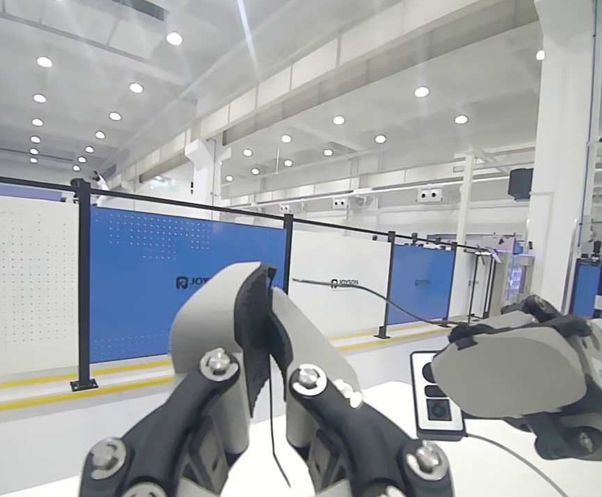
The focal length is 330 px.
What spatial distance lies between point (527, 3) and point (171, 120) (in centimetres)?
584.5

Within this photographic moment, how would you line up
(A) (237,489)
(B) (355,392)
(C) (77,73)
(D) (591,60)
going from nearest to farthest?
(B) (355,392)
(A) (237,489)
(D) (591,60)
(C) (77,73)

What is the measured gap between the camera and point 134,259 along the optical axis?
181.2 centimetres

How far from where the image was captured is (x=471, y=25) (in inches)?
188.79

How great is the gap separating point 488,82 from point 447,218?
2.25 m

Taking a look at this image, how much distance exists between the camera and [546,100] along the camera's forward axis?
3.98 metres

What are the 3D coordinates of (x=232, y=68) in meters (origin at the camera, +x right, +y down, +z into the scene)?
(-1.175, -3.042, 5.862)

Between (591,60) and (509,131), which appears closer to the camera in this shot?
(591,60)

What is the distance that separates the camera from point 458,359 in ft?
0.68

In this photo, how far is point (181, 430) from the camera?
0.07m

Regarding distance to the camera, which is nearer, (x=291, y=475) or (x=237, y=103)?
(x=291, y=475)

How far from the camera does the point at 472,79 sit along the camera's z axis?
218.51 inches

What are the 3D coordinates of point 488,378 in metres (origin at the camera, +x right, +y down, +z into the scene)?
(0.108, 0.075, 0.193)

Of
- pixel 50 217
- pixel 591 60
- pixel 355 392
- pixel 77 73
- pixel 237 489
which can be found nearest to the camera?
pixel 355 392

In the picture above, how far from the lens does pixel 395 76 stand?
5.65 m

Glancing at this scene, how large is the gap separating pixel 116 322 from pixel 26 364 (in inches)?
19.43

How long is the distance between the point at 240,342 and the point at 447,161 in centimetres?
721.4

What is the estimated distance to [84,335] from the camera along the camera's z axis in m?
1.64

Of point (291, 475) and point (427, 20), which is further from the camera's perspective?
point (427, 20)

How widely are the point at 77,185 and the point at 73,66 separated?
4.94 m

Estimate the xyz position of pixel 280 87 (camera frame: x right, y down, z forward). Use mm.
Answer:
(-362, -2677, 5853)

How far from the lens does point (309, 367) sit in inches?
3.80

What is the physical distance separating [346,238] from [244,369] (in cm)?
296.2
